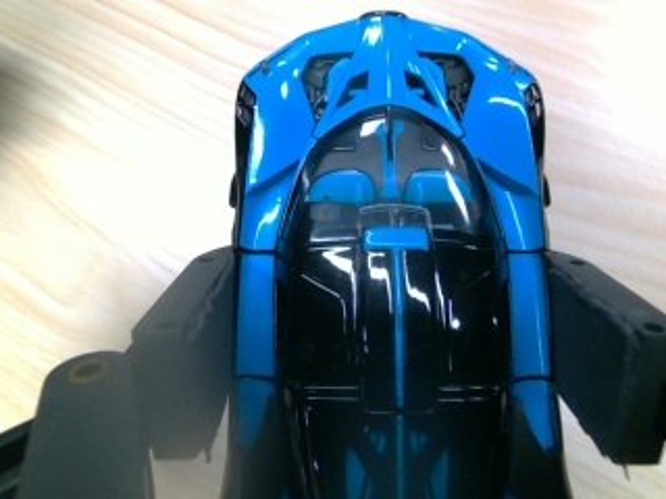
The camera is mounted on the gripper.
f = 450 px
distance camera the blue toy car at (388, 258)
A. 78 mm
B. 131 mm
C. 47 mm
A
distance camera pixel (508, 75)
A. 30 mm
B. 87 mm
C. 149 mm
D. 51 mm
B
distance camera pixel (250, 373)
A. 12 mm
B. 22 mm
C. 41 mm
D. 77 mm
D
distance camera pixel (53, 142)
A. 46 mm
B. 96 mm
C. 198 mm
C
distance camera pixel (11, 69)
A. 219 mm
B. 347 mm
A
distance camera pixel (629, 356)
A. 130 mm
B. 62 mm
B
